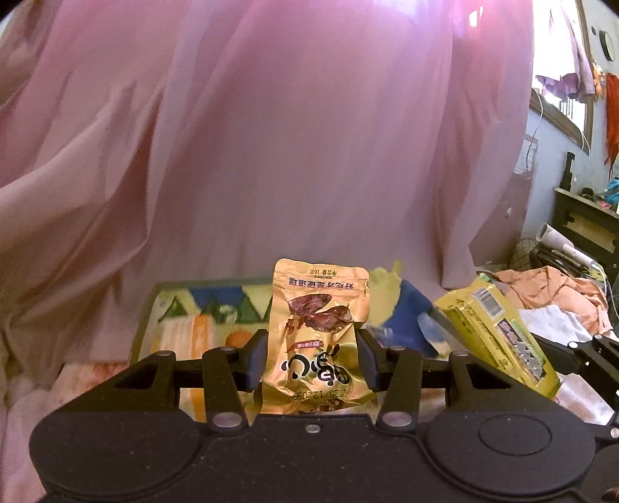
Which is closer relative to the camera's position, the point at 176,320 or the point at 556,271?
the point at 176,320

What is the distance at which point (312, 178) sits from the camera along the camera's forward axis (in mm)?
403

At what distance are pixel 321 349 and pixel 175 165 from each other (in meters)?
0.341

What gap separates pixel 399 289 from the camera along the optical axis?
41.6 centimetres

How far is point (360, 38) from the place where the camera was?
1.074 ft

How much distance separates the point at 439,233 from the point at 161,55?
2.046ft

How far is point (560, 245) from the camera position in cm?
65.2

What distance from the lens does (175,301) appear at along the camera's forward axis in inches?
13.89

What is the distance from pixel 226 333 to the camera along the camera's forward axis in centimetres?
33.0

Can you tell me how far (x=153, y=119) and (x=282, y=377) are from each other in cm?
31.5

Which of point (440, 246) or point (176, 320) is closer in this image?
point (176, 320)

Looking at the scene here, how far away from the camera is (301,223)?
420 millimetres

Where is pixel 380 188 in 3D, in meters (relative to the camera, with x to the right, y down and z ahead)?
(0.113, -0.127, 0.452)

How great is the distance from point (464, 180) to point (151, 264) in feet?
1.990

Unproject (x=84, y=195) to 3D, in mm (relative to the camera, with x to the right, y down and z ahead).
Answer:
(-222, -70, 211)

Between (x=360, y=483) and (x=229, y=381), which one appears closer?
(x=360, y=483)

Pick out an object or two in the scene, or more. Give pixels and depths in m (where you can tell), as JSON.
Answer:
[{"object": "gold snack pouch", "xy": [315, 310], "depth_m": 0.158}, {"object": "white tube", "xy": [561, 240]}, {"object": "tray", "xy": [139, 329], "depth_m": 0.263}, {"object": "pink curtain", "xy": [290, 136], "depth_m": 0.383}, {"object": "dark shelf", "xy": [584, 221]}]

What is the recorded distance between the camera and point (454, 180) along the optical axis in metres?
0.551
